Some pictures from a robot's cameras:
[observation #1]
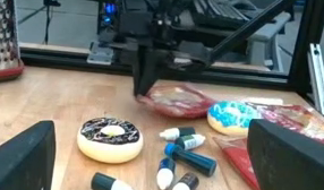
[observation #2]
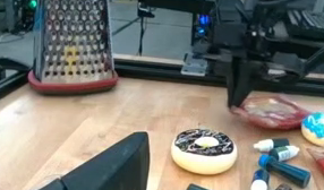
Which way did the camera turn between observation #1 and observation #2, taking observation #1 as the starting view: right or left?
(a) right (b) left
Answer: b
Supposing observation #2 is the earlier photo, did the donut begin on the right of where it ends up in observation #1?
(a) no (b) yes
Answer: b
